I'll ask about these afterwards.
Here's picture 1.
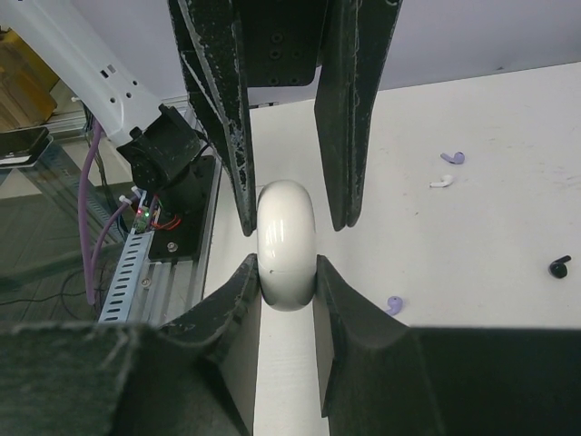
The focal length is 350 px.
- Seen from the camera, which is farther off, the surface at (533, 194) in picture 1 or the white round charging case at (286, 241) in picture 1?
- the surface at (533, 194) in picture 1
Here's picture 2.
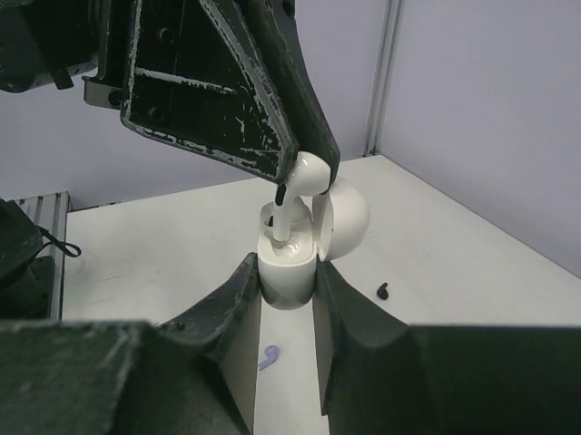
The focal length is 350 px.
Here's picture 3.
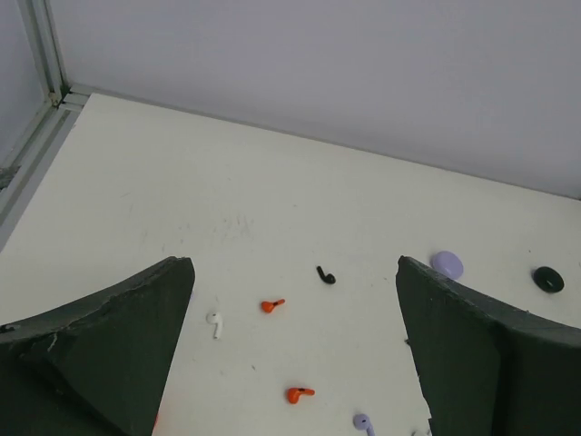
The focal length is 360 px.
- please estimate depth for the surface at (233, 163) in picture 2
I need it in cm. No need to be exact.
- 12 centimetres
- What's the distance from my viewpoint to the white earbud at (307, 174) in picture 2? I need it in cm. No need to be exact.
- 11 centimetres
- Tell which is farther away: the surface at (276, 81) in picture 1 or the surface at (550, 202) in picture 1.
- the surface at (550, 202) in picture 1
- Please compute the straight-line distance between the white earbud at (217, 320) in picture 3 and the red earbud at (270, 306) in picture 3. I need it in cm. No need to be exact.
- 7 centimetres
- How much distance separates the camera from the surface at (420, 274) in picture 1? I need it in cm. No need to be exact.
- 40 centimetres
